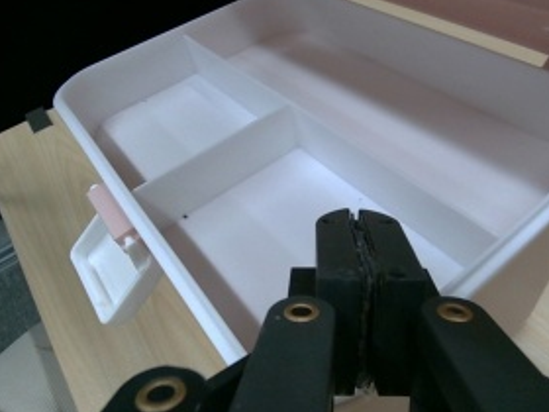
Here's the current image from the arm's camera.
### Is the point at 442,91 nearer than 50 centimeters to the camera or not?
Yep

